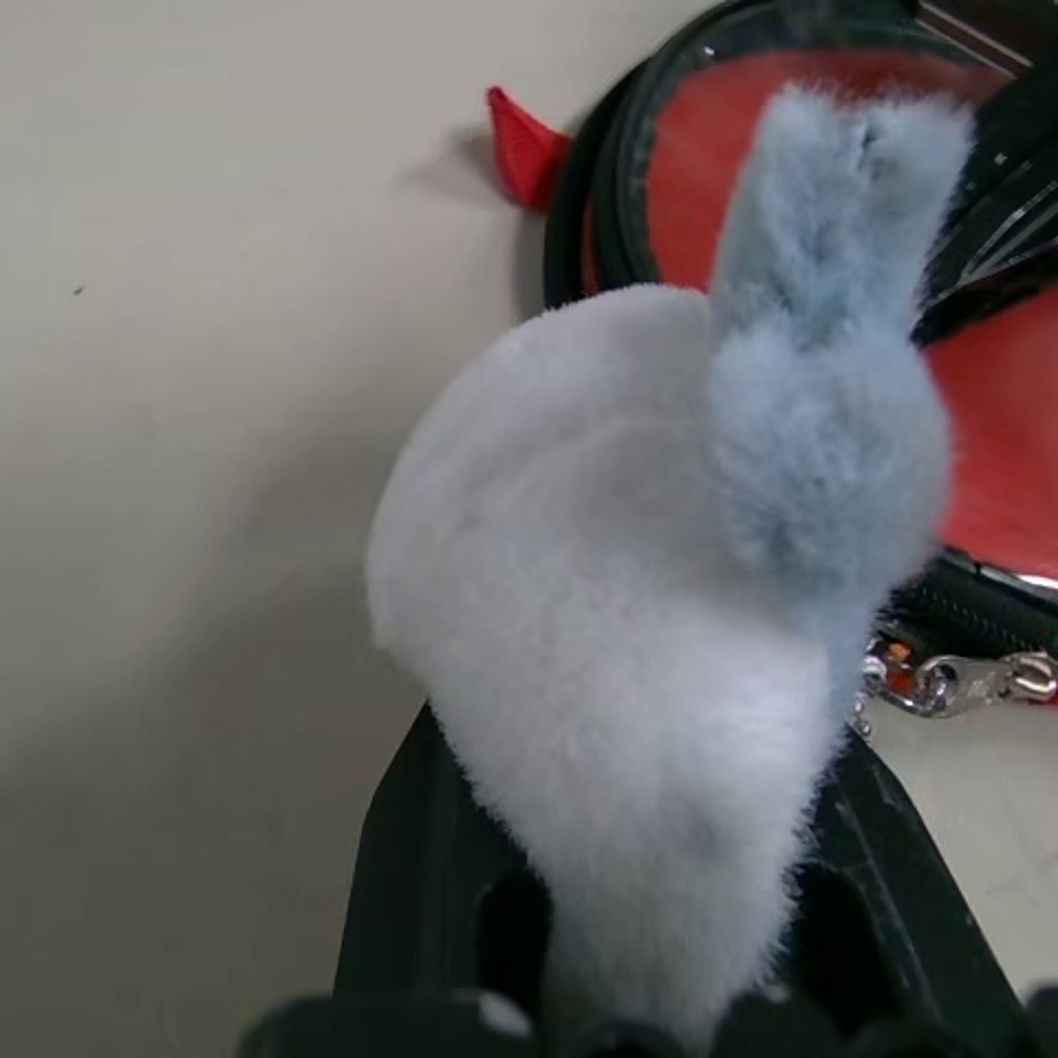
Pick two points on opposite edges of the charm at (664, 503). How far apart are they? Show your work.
Actual size ≈ 5.4 cm
Edges: (528, 858), (822, 93)
Size in pixels = sqrt((822 - 528)^2 + (858 - 93)^2) = 820 px
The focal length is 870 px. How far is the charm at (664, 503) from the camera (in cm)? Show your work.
Distance from the camera = focal length * actual size / size in pixels = 870 * 5.4 / 820 = 5.7 cm
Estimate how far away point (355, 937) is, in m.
0.06
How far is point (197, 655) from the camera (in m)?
0.12
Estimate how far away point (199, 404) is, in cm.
13.7
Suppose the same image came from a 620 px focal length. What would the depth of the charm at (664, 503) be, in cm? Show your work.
Distance from the camera = focal length * actual size / size in pixels = 620 * 5.4 / 820 = 4.1 cm
